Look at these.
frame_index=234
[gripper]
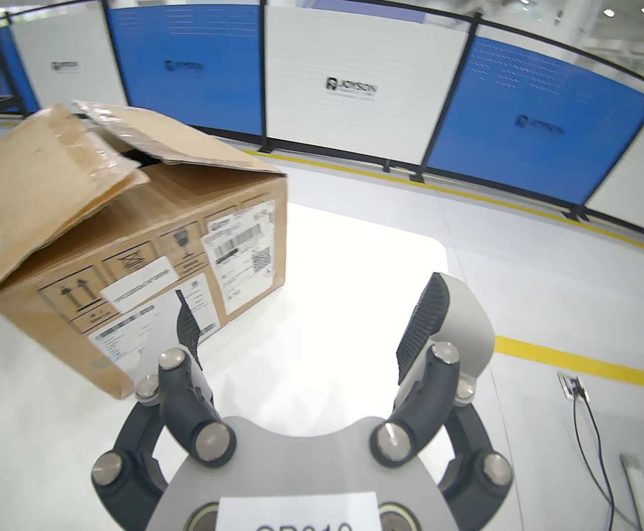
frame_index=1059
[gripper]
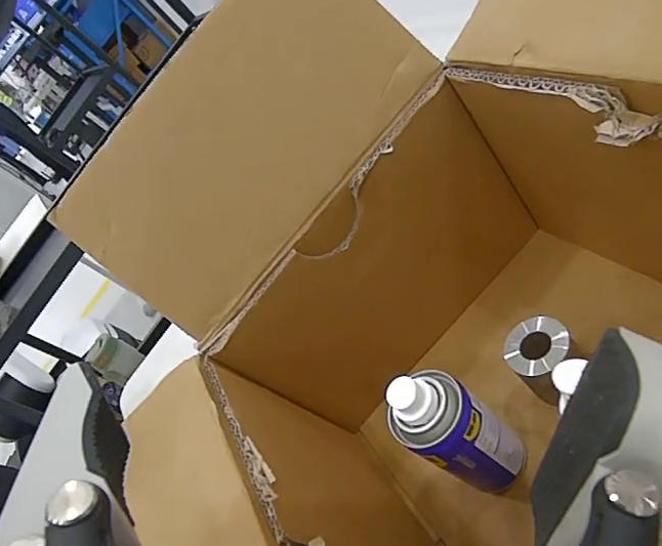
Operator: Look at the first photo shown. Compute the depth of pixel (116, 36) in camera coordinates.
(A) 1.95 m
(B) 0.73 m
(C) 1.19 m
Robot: (A) 1.95 m
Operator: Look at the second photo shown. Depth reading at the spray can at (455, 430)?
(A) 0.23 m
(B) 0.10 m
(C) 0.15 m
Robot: (A) 0.23 m
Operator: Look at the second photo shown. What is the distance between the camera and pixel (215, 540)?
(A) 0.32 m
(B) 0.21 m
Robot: (B) 0.21 m
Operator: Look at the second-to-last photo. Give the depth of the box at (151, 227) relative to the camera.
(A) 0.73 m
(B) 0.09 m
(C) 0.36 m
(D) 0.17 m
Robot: (D) 0.17 m
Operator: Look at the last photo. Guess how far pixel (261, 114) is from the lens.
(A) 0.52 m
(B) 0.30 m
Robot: (B) 0.30 m
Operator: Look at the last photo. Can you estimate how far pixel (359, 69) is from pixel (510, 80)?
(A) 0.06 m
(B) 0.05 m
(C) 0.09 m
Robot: (C) 0.09 m
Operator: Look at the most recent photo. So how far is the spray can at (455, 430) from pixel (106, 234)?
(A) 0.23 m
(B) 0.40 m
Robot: (A) 0.23 m
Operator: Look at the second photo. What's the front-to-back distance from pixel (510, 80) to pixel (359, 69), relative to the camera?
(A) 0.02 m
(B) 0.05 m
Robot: (B) 0.05 m
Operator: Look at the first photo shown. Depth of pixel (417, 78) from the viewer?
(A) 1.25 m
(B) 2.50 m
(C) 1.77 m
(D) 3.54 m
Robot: (C) 1.77 m
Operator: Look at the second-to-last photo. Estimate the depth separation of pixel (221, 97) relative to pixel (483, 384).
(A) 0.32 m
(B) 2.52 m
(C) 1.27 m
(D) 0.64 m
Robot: (C) 1.27 m
